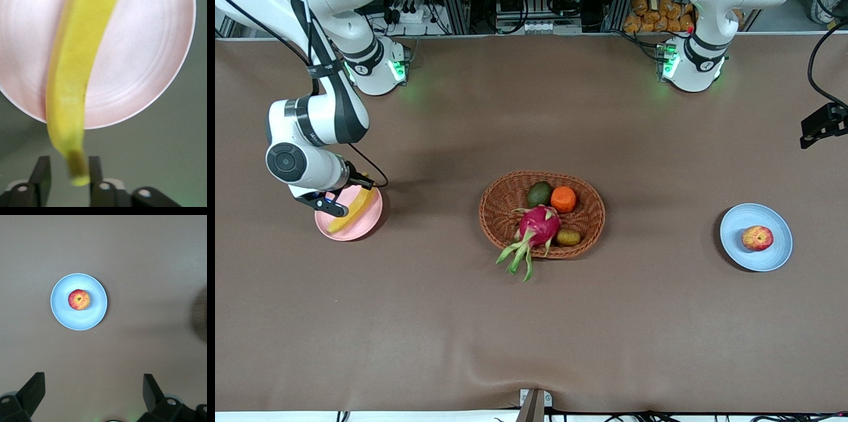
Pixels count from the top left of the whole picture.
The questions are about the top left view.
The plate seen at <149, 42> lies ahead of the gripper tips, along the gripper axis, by 8 cm.
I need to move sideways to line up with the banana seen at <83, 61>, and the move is 1 cm right.
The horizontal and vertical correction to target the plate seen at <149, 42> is 8 cm right and 9 cm up.
